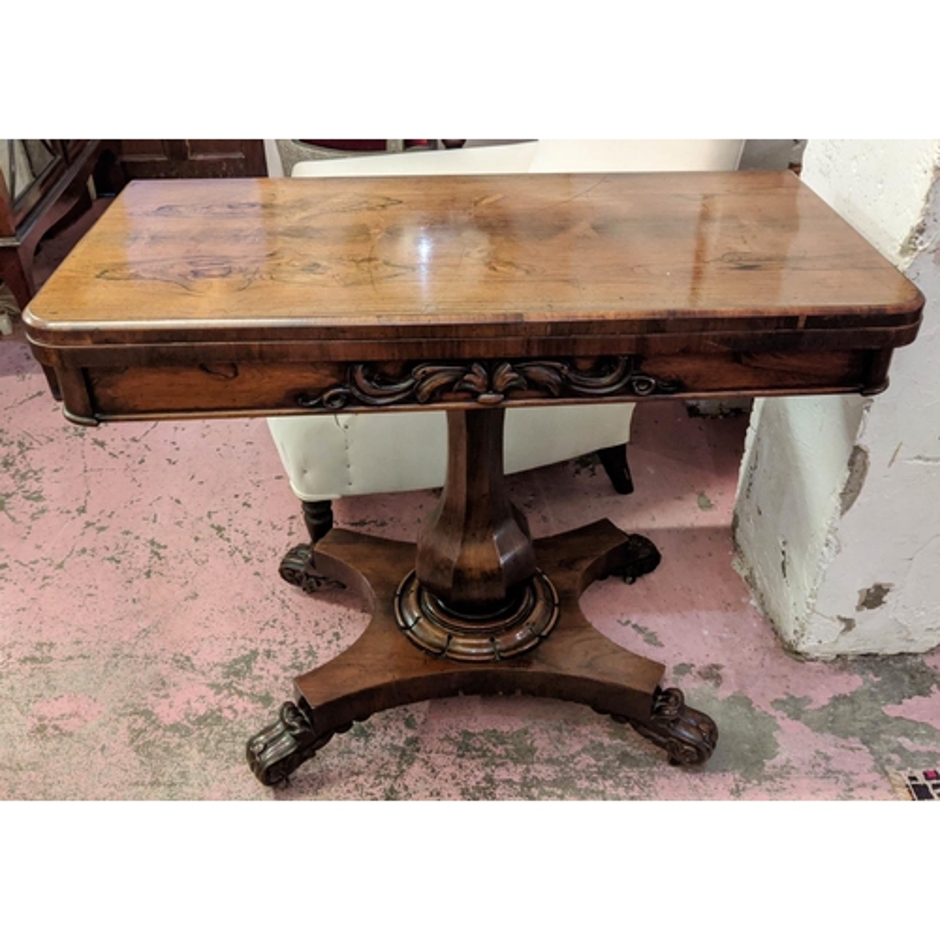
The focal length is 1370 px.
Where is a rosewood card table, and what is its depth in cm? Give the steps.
Location: (469, 354)
Edge pixels: (55, 384), (882, 376)
Apparent span = sqrt((882 - 55)**2 + (384 - 376)**2) = 827 px
Physical span ~ 88.9 cm
Depth = focal length * physical span / apparent span = 1370 * 88.9 / 827 = 147.3 cm
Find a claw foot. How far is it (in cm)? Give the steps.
Location: (679, 730)
Edge pixels: (653, 707), (709, 756)
Apparent span = sqrt((709 - 653)**2 + (756 - 707)**2) = 74 px
Physical span ~ 9.4 cm
Depth = focal length * physical span / apparent span = 1370 * 9.4 / 74 = 174.0 cm
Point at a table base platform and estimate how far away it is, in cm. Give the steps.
Location: (442, 675)
Edge pixels: (296, 679), (660, 664)
Apparent span = sqrt((660 - 296)**2 + (679 - 664)**2) = 364 px
Physical span ~ 46.6 cm
Depth = focal length * physical span / apparent span = 1370 * 46.6 / 364 = 175.4 cm
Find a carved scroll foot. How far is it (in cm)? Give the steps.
Location: (286, 745)
Edge pixels: (252, 771), (350, 722)
Apparent span = sqrt((350 - 252)**2 + (771 - 722)**2) = 110 px
Physical span ~ 13.5 cm
Depth = focal length * physical span / apparent span = 1370 * 13.5 / 110 = 168.1 cm
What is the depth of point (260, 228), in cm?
154.9
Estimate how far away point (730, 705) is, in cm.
181.6
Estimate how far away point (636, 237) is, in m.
1.533
